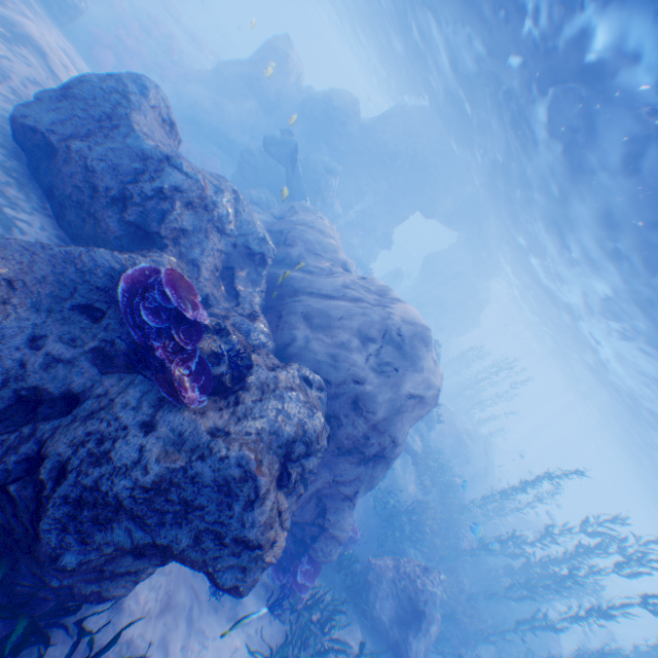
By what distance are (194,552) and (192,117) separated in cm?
2567

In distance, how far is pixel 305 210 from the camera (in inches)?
559

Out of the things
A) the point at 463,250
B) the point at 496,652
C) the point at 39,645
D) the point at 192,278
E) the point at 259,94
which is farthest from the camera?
the point at 463,250

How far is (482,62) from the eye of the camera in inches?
546

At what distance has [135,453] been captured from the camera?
12.3 ft

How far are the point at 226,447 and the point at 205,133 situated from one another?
24.5 metres

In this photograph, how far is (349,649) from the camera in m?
8.36

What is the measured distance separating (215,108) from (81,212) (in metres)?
20.4

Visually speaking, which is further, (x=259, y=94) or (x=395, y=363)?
(x=259, y=94)

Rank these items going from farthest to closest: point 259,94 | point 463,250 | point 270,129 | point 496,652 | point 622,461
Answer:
point 622,461, point 463,250, point 270,129, point 259,94, point 496,652

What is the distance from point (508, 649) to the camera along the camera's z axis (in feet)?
46.2

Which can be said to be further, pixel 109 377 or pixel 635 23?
pixel 635 23

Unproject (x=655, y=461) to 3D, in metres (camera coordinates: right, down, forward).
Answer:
(26.70, 10.80, 26.91)

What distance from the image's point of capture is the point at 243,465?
13.9 feet

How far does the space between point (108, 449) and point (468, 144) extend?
25.9 metres

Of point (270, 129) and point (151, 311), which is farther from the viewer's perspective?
point (270, 129)

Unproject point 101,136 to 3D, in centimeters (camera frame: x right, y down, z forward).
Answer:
(-441, -374, 638)

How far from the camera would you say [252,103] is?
23078 millimetres

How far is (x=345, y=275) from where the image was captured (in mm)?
10078

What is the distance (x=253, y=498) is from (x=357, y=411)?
10.9 feet

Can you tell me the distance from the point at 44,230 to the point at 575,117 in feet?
48.4

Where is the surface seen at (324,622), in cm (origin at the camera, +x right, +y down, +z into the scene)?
(-12, 737, 826)

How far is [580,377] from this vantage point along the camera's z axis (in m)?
34.5
